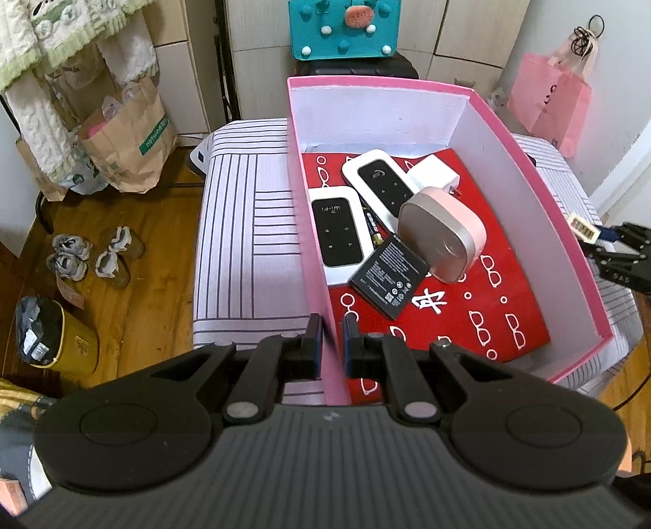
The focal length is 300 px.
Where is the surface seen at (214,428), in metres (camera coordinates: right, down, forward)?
(-0.024, 0.037, 0.053)

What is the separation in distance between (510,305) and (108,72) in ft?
4.355

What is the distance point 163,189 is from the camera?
3.792 ft

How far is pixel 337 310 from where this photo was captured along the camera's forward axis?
245mm

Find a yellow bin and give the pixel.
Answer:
(57,342)

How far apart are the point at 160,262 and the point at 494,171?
1.080m

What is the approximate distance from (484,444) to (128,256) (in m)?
1.231

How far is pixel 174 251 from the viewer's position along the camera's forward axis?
40.38 inches

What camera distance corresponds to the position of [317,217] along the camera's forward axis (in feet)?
0.908

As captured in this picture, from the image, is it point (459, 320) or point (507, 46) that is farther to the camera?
point (507, 46)

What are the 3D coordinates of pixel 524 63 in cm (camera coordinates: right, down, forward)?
(68.6, -65.6, 74.8)

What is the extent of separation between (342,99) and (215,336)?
10.03 inches

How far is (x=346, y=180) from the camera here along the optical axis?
0.304 m

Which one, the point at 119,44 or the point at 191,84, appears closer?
the point at 119,44

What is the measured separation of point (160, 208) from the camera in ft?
3.656

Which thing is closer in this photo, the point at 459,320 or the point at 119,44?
the point at 459,320

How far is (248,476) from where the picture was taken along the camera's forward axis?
0.133 ft

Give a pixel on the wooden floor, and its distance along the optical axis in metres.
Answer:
(142,285), 0.951 metres

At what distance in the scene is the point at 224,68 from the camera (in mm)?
891
